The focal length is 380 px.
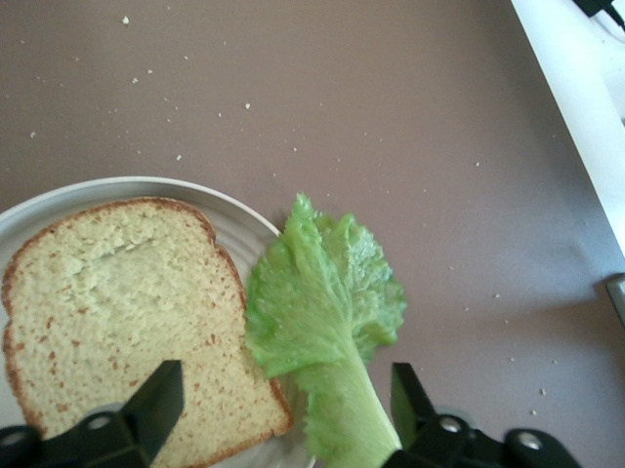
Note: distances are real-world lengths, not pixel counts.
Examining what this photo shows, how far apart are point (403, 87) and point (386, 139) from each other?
0.06 meters

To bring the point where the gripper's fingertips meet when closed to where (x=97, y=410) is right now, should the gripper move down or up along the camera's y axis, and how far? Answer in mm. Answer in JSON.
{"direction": "down", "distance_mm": 19}

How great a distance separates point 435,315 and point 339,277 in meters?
0.10

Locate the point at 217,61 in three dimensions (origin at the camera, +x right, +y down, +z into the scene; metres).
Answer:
(-0.069, -0.123, 0.266)

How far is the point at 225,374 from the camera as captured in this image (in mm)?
195

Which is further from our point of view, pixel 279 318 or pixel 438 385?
pixel 438 385

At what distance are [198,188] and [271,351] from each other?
9.9cm

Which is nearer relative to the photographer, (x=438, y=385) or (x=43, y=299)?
(x=43, y=299)

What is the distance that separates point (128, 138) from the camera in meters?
0.23

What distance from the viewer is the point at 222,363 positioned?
0.643ft

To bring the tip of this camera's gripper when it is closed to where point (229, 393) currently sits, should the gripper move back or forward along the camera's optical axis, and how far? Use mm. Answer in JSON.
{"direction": "forward", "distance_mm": 30}

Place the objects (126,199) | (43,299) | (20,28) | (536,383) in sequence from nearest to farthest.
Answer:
(43,299)
(126,199)
(20,28)
(536,383)

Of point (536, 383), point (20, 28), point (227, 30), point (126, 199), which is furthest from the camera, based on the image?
point (536, 383)

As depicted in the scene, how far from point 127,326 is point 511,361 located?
0.28 meters

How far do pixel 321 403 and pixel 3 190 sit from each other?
20.3 cm

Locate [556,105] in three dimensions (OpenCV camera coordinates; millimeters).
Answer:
(256, -138, 398)

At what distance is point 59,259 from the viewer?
0.18 meters

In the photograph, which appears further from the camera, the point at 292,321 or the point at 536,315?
the point at 536,315

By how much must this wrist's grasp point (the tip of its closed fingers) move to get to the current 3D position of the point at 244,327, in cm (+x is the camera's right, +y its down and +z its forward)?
(-2.7, -1.0, 4.0)

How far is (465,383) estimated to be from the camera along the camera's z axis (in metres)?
0.28

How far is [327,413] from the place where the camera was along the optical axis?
0.19 meters

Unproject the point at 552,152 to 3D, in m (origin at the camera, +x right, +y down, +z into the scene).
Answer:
(0.239, -0.084, 0.377)

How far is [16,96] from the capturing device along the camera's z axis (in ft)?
0.70

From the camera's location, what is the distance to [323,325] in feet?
0.68

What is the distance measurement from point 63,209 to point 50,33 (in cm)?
12.3

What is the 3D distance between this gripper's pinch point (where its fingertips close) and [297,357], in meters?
0.04

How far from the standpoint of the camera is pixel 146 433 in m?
0.12
